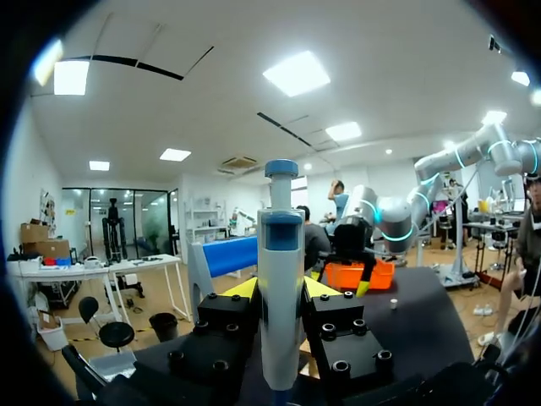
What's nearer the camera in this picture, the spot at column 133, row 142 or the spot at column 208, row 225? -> The spot at column 133, row 142
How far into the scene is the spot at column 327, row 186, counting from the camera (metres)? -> 5.67m
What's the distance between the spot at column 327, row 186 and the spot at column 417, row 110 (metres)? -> 3.85m
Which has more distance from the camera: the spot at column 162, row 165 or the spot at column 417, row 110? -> The spot at column 162, row 165
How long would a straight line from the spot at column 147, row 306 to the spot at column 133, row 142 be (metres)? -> 2.76m
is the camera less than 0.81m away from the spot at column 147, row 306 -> No
